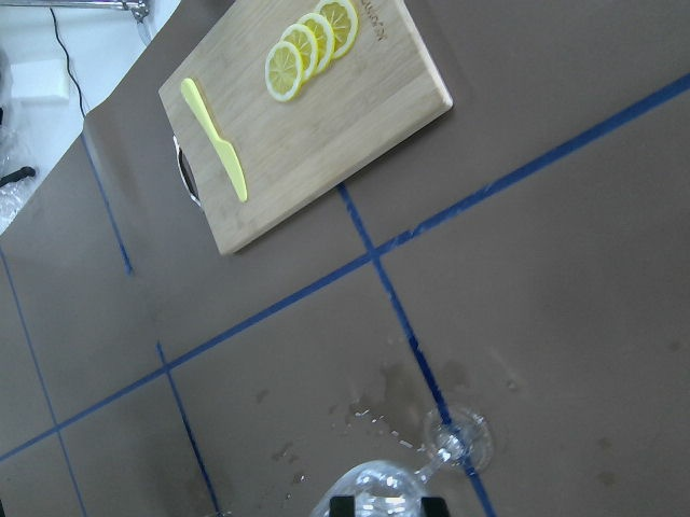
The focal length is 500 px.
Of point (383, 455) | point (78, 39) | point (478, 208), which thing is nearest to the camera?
point (478, 208)

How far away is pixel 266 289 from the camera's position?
0.59 metres

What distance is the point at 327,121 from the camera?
499mm

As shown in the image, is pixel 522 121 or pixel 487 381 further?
pixel 487 381

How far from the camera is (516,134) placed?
1.350 feet

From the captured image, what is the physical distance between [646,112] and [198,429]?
642 mm

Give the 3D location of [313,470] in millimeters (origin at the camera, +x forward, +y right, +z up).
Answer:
(581, -39, -249)

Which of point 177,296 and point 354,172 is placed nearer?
point 354,172

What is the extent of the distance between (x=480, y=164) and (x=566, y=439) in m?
0.24

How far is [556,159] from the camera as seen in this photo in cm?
39.6

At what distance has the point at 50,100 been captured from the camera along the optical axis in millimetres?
1016

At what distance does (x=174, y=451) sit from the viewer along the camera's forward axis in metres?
0.74

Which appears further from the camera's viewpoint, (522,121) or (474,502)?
(474,502)

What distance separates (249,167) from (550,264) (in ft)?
1.11

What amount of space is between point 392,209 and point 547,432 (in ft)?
0.79

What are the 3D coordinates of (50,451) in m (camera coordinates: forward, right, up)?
(0.981, -0.585, -0.386)

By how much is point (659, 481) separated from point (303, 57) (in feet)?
1.57

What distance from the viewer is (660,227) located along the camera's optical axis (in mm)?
361

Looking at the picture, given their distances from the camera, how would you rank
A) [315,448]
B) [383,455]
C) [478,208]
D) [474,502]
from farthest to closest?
[315,448] > [383,455] > [474,502] > [478,208]

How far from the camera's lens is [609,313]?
0.39 meters

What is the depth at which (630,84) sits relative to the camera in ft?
1.19

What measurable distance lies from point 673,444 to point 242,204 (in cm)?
46.7

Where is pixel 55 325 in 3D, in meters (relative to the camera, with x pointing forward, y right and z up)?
(0.914, -0.534, -0.127)
